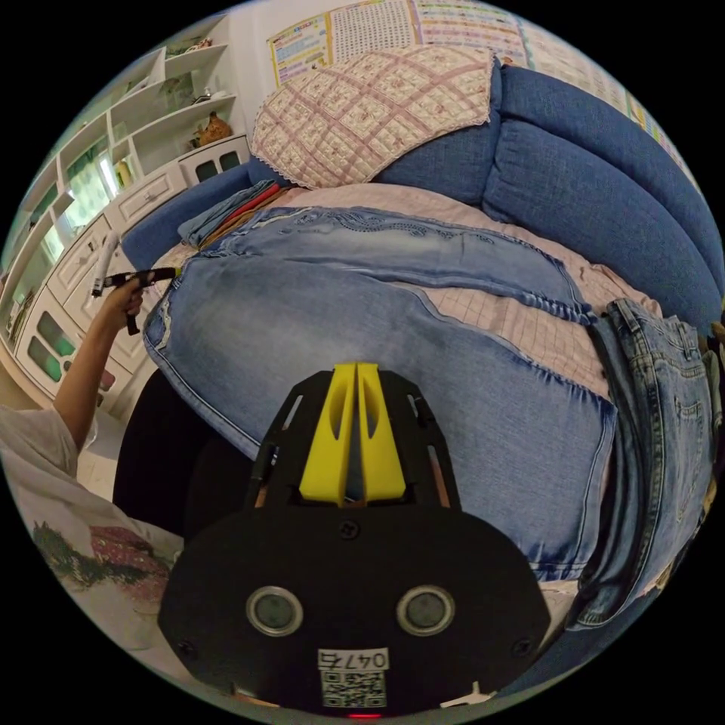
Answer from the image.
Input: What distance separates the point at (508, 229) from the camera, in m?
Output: 0.435 m
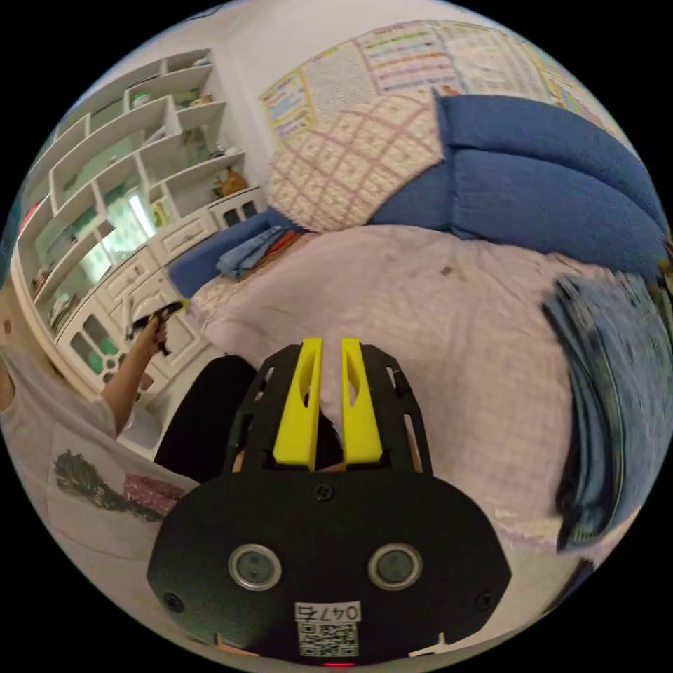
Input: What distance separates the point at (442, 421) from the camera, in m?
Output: 0.286 m
